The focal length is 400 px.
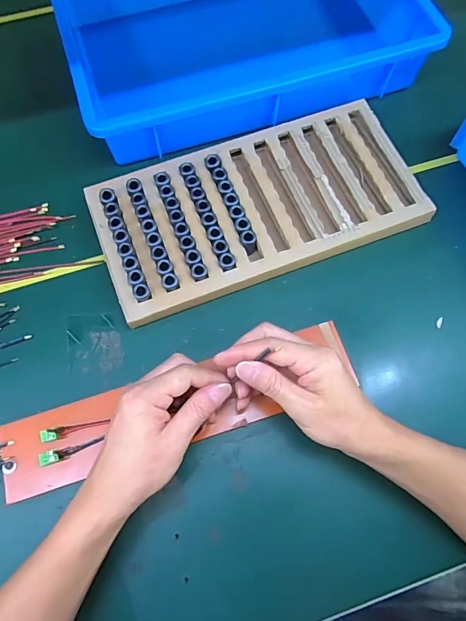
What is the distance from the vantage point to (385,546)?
0.36 m

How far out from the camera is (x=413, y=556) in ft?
1.17

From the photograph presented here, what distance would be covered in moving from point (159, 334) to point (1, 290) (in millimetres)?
188

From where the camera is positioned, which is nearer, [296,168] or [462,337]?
[462,337]

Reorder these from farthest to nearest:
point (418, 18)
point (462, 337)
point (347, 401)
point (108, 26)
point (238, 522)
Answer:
point (108, 26), point (418, 18), point (462, 337), point (238, 522), point (347, 401)

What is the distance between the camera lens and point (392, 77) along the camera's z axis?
0.48m

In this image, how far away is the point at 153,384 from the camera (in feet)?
1.05

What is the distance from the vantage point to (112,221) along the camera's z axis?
0.42 metres

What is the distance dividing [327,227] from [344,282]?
0.234 ft

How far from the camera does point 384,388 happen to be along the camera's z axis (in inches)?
15.83

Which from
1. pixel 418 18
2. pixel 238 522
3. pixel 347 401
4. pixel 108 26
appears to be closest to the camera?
pixel 347 401

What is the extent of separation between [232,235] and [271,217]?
0.05 metres

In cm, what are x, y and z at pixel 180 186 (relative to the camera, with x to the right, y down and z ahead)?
(-5.8, -13.9, 44.4)

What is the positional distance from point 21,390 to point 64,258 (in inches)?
5.89

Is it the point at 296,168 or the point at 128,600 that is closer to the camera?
the point at 128,600

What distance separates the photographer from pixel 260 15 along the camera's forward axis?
1.914 feet

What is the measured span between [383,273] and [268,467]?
9.16 inches

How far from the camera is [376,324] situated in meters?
0.42

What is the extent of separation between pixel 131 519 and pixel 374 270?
0.34 metres

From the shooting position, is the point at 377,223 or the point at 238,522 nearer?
the point at 238,522

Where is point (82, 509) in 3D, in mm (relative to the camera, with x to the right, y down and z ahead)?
(-114, 151, 301)

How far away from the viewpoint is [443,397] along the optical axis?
1.318 feet

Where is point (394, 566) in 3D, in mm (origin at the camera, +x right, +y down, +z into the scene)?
(146, 231, 358)
